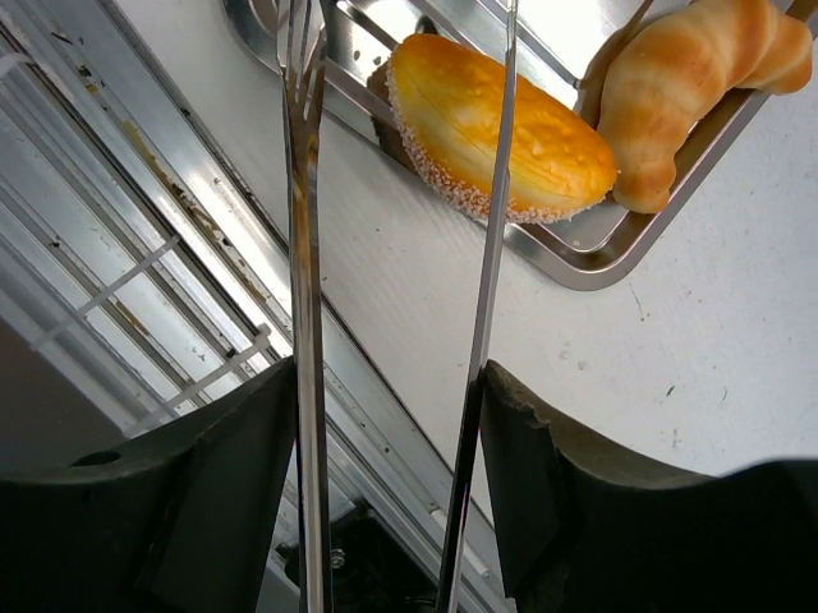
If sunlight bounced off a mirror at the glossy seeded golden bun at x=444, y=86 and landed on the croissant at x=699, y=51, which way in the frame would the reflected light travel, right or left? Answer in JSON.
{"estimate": "right"}

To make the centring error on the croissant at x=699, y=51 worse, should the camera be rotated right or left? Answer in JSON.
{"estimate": "left"}

